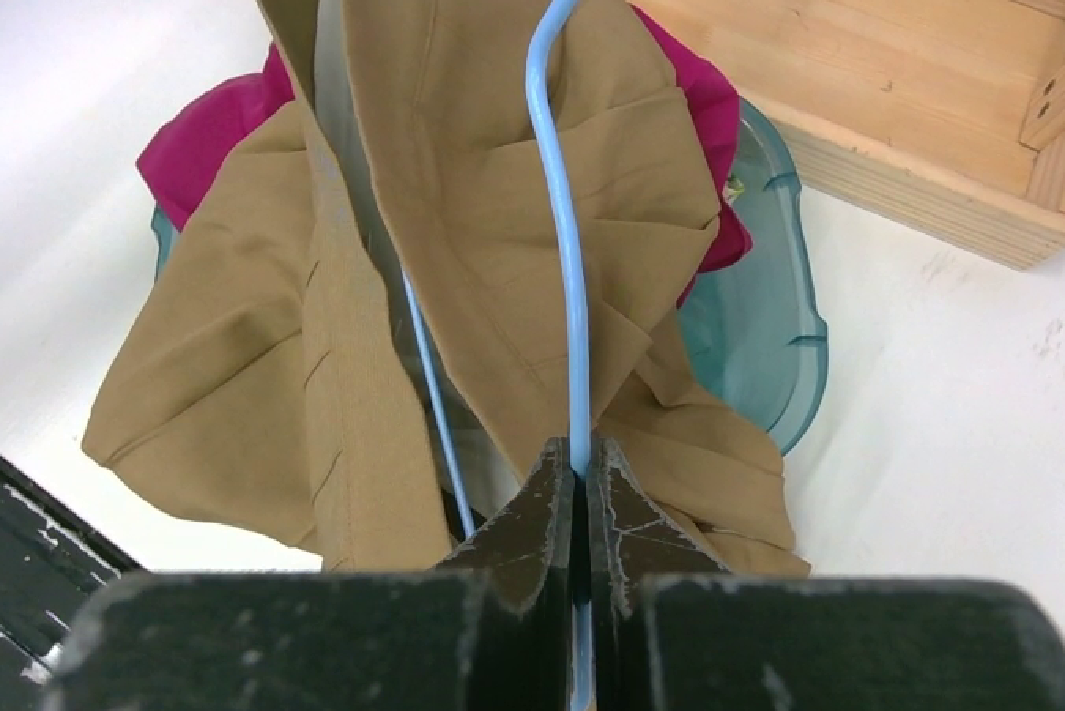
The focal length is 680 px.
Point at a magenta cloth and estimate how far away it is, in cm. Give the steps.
Location: (711, 95)
Endpoints: (686, 48), (737, 261)
Size in the image = √((737 − 686)² + (261 − 48)²) = 219 px
Actual size ≈ 12.4 cm
Distance = focal length × actual size ÷ size in the image = 680 × 12.4 ÷ 219 = 38.5 cm
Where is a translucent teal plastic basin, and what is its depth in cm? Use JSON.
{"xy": [752, 325], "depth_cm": 41.3}
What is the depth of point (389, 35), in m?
0.251
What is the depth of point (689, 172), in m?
0.349
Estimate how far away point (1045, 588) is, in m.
0.425
